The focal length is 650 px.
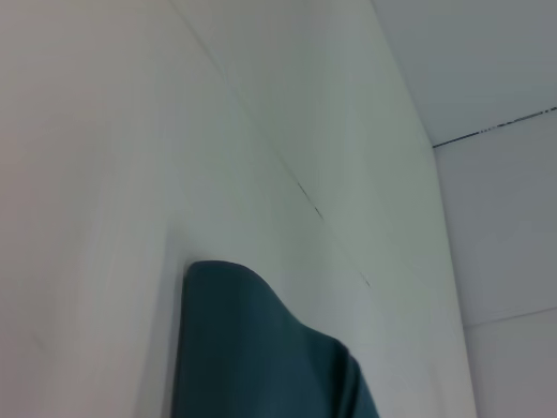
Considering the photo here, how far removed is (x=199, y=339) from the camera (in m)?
0.289

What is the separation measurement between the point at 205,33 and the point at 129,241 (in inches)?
6.97

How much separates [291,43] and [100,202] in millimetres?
345

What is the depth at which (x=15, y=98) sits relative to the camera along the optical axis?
23.8cm

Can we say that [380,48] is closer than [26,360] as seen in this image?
No

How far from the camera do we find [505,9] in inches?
39.87

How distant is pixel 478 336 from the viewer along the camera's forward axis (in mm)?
1011

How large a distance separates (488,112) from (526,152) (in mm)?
98

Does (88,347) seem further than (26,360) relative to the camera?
Yes

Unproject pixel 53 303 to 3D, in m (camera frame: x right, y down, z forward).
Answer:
(-0.078, 0.033, 0.228)

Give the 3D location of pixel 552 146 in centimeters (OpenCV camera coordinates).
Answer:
(46.9, -10.8, 112.4)

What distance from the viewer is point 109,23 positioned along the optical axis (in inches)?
12.13

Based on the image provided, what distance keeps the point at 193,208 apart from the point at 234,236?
0.042 m

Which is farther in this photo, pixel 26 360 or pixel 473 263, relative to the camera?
pixel 473 263

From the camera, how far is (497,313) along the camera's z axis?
1016 millimetres

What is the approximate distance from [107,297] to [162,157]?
88 millimetres

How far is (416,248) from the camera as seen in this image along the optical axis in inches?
33.12

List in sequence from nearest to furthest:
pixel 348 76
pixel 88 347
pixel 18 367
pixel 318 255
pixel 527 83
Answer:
1. pixel 18 367
2. pixel 88 347
3. pixel 318 255
4. pixel 348 76
5. pixel 527 83

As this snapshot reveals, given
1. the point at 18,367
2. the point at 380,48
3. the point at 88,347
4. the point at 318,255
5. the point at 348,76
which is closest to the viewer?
the point at 18,367

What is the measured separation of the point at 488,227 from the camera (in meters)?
1.103

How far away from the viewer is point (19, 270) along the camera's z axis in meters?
0.218

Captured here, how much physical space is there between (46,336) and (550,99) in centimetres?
109.9

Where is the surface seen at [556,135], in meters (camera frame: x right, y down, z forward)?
(0.479, -0.127, 1.130)
